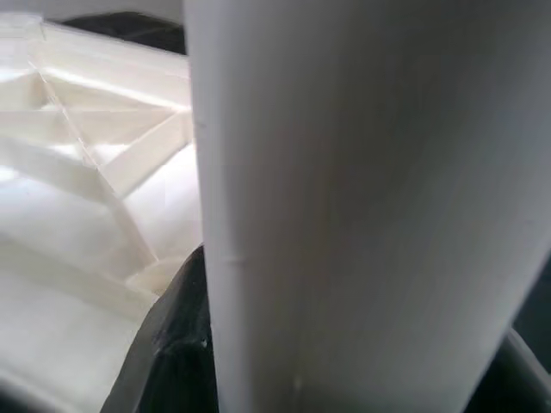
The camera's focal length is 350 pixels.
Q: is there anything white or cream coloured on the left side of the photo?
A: yes, there's a pale cream-white thing with raised ridges on the left.
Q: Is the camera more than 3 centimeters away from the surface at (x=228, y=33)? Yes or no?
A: Yes.
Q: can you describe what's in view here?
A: a big smooth grey surface fills most of the middle and right, very close to the camera. behind it on the left is a pale, shiny piece with crossing ridges, and there are dark shapes along the bottom and at the top.
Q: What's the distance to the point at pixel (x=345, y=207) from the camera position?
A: 4.9 centimeters.
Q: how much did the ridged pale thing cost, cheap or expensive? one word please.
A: unknown
